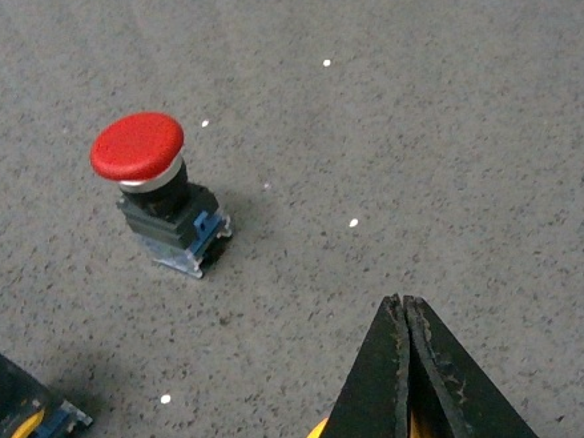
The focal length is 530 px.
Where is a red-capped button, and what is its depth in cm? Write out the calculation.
Position in the image: (137, 147)
Opposite edges: (92, 146), (182, 146)
Apparent span = 182 - 92 = 90 px
Actual span ≈ 3.9 cm
Distance = focal length · actual span / apparent span = 530 · 3.9 / 90 = 23.0 cm
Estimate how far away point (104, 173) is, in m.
0.22
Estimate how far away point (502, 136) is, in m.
0.31
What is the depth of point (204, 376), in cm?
22.9
